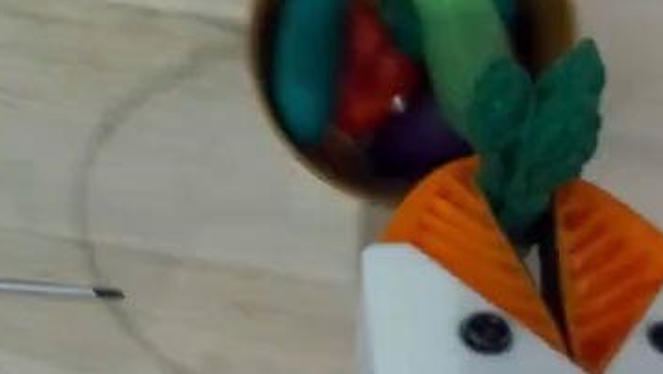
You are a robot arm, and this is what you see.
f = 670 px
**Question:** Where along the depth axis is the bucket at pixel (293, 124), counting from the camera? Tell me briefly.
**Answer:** The depth of the bucket at pixel (293, 124) is 31.5 cm.

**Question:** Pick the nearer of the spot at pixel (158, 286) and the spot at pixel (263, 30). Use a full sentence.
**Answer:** Of the spot at pixel (158, 286) and the spot at pixel (263, 30), nearest the camera position is the spot at pixel (263, 30).

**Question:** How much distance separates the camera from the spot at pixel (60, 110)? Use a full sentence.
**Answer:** The distance between the lens and the spot at pixel (60, 110) is 42.0 cm.

